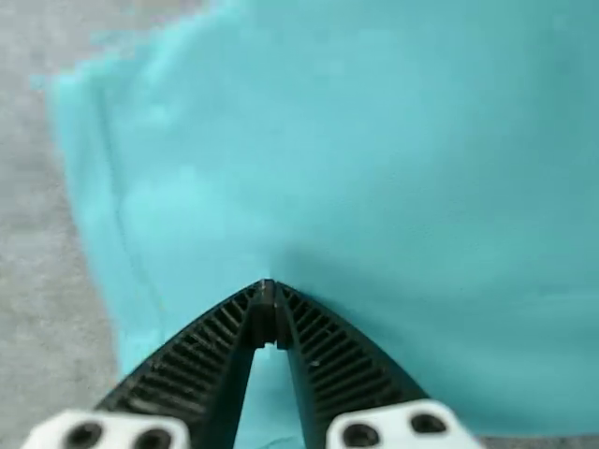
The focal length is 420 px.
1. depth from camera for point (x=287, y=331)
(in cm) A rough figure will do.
11 cm
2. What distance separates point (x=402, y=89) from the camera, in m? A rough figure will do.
0.13 m
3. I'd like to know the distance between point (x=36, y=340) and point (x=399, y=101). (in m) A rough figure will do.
0.16 m
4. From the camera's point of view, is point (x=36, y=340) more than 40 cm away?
Nope
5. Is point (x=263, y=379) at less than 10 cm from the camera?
Nope
